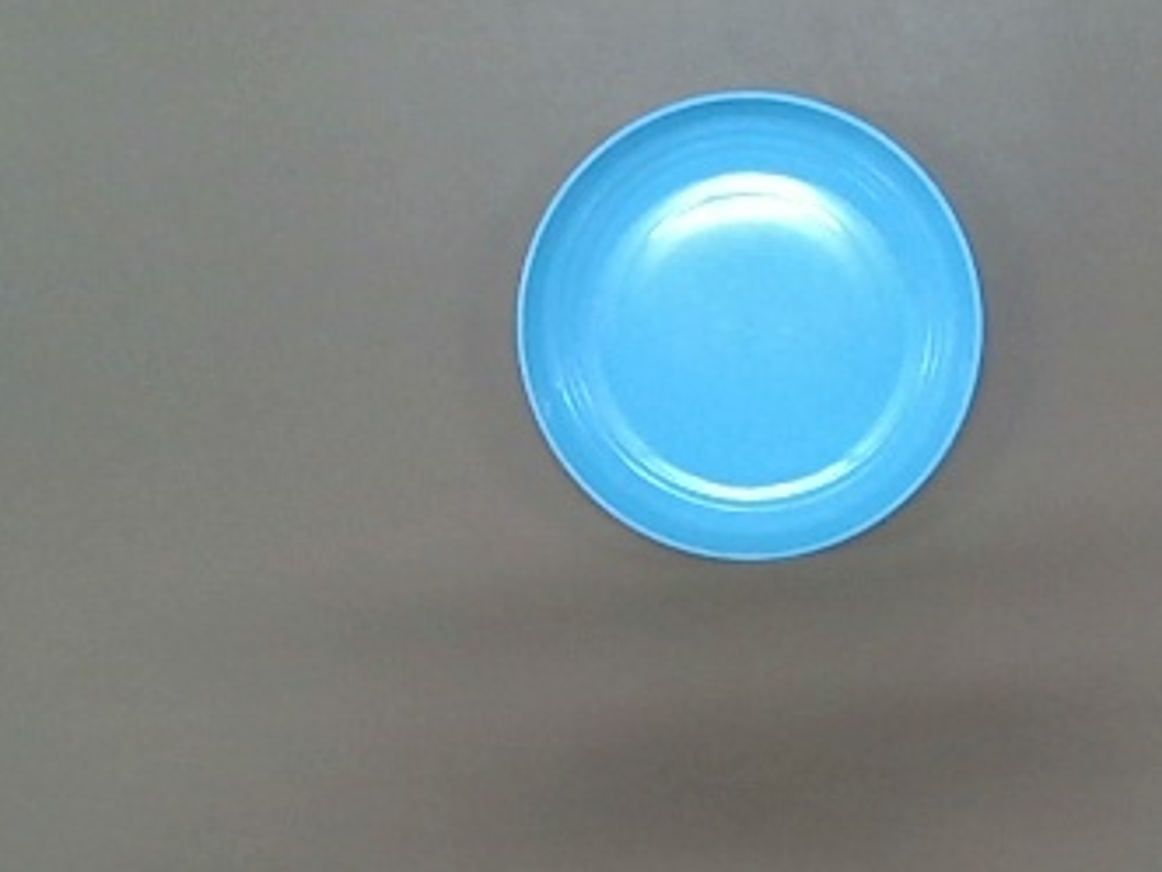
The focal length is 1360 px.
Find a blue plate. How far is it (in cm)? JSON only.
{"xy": [747, 292], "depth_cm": 59.1}
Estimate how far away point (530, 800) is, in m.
0.649
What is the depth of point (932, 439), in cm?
59.0
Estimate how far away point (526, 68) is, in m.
0.576
